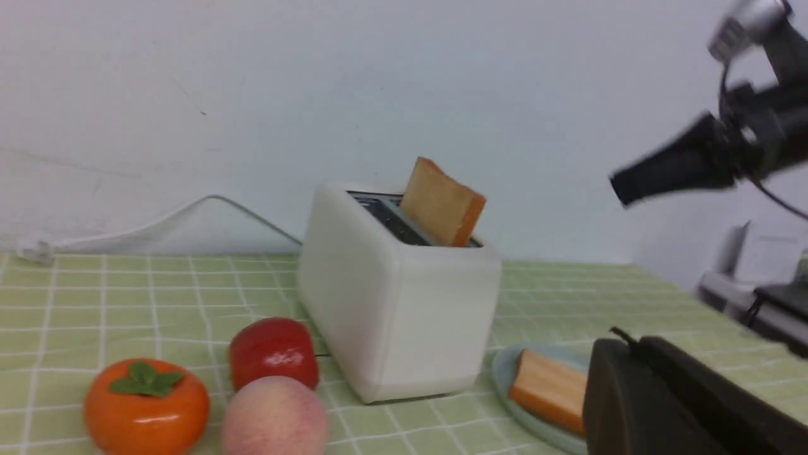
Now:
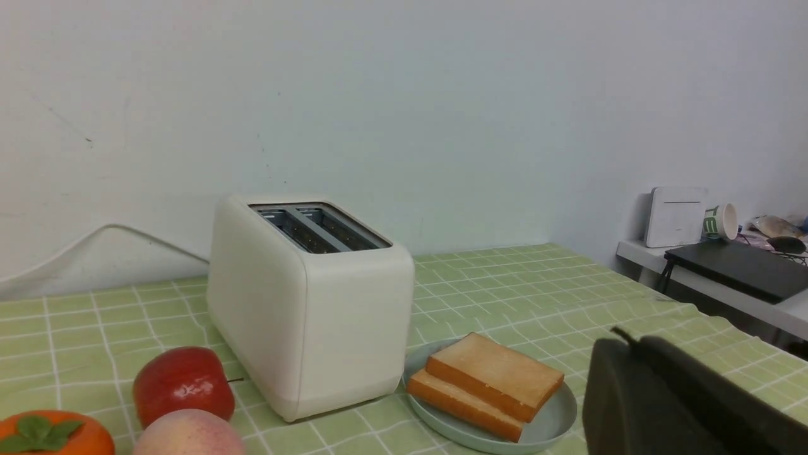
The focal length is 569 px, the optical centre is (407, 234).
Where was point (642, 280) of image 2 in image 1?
[727, 314]
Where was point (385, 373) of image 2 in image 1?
[462, 370]
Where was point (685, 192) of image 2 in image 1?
[783, 227]
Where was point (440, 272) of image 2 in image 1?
[517, 279]
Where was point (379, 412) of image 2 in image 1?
[452, 408]
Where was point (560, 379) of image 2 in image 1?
hidden
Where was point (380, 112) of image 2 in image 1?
[476, 113]
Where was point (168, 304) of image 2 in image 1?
[258, 276]
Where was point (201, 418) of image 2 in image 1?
[293, 386]
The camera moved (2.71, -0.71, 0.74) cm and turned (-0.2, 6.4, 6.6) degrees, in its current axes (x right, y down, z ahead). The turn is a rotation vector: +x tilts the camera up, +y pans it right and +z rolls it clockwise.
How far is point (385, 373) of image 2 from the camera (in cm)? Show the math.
Match in image 1: (462, 370)
Lens distortion: small
With the camera's turn undone = (462, 370) rotated by (0.2, -6.4, -6.6) degrees = (413, 364)
Shift in x = 413 - 385 = 28 px
Pixels from centre = 413 - 407 = 6 px
Depth = (focal length * move right - pixels from centre * move ahead) / shift = (569 * 2.71 - 6 * 0.74) / 28 = (1541.99 - 4.44) / 28 = 1537.55 / 28 = 54.9 cm
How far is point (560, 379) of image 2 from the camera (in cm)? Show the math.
Match in image 1: hidden, so can't triangulate
Estimated depth ≈ 62.0 cm
